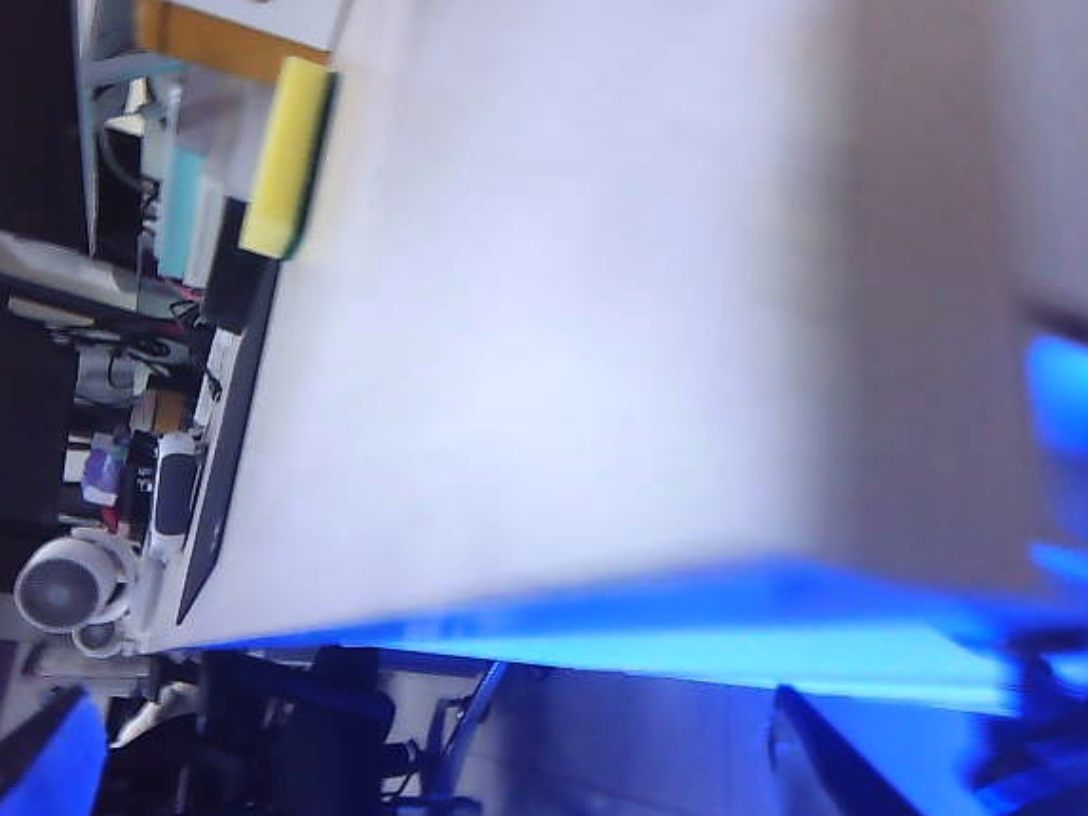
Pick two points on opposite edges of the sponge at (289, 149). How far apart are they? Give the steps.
Actual size ~ 11.6 cm
Edge pixels: (264, 255), (311, 62)
Size in the image = sqrt((311 - 264)**2 + (255 - 62)**2) = 199 px
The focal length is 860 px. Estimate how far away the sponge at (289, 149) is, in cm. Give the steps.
Distance from the camera = focal length * actual size / size in the image = 860 * 11.6 / 199 = 50.1 cm
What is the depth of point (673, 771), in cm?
127.9
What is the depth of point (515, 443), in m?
0.113
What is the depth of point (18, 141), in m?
0.790
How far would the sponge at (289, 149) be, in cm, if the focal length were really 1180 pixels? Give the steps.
Distance from the camera = focal length * actual size / size in the image = 1180 * 11.6 / 199 = 68.8 cm
